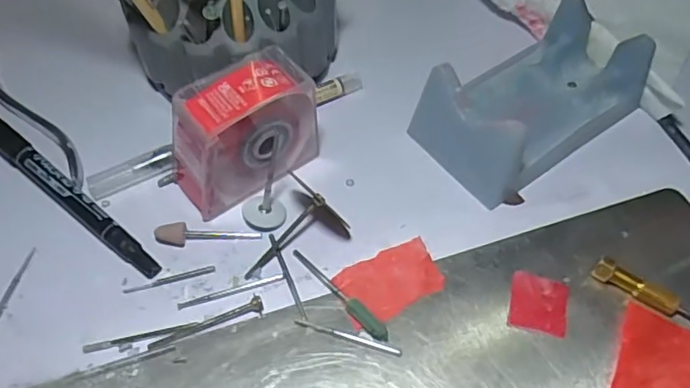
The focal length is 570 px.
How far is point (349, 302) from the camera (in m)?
0.229
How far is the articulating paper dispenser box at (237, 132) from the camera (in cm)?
25.1
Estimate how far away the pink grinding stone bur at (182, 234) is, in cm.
24.7
